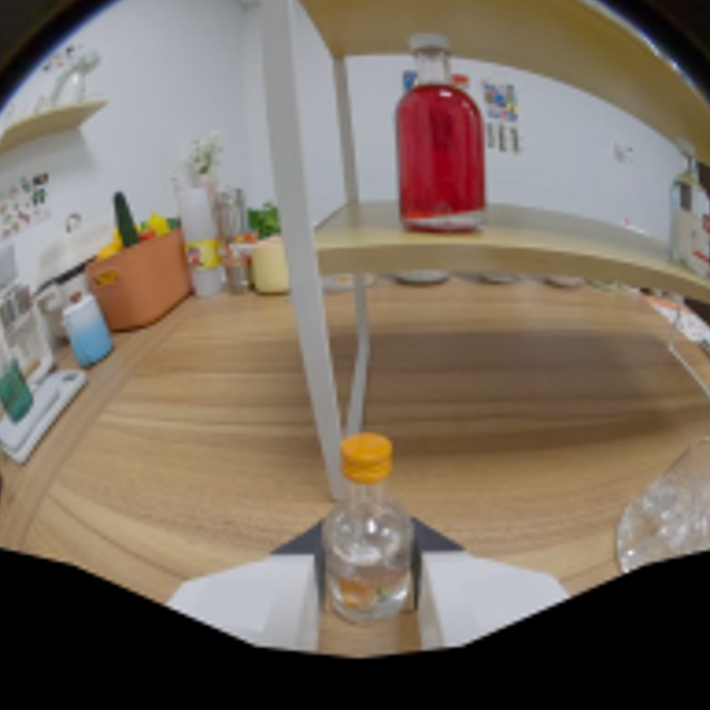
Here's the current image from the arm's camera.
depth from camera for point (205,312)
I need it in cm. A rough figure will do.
52cm

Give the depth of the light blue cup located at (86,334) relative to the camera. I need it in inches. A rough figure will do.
15in

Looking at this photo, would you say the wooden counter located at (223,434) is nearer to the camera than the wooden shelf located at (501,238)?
no

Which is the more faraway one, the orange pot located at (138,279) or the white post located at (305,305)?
the orange pot

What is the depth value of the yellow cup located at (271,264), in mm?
512mm

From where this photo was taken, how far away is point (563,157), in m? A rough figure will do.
1.40m

